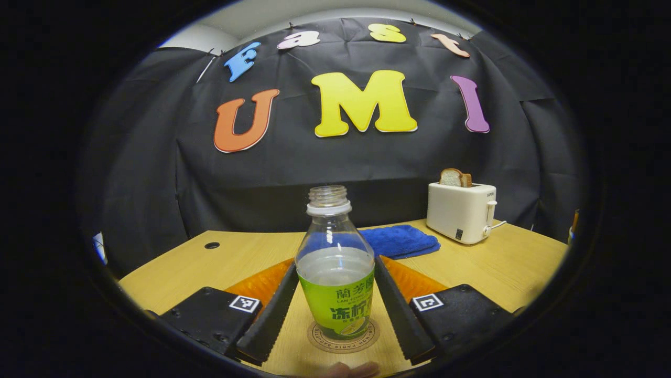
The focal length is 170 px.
Looking through the camera, the surface at [354, 290] is about 9.1cm away.
Between the surface at [228, 264] and the surface at [367, 96], the object deeper in the scene is the surface at [367, 96].
The camera is separated from the surface at [412, 302] by 6.3cm.
In camera coordinates, the surface at [348, 130] has a depth of 46.1cm.
The estimated depth of the surface at [370, 92] from the camera is 44.2cm.
The range from the camera to the surface at [212, 105] is 48.9cm.
The vector from the surface at [228, 264] to the surface at [367, 96] has a length of 64.8cm.
